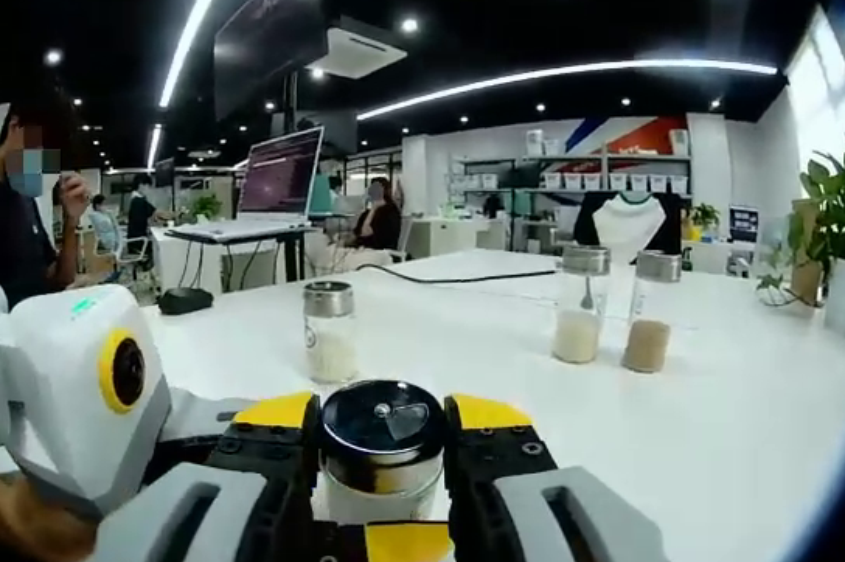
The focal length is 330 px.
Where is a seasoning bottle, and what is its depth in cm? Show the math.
Location: (328, 300)
Edges: (304, 333), (354, 330)
Apparent span = √((354 − 304)² + (333 − 330)²) = 50 px
Real span ≈ 4.4 cm
Distance = focal length × real span / apparent span = 330 × 4.4 / 50 = 29.0 cm
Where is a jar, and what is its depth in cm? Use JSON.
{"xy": [583, 280], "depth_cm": 28.3}
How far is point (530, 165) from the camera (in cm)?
356.7
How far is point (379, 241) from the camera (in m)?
2.636
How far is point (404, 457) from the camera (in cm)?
8.7
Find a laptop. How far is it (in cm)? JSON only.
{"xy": [277, 188], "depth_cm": 84.2}
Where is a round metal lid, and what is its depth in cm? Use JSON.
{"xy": [376, 419], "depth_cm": 10.0}
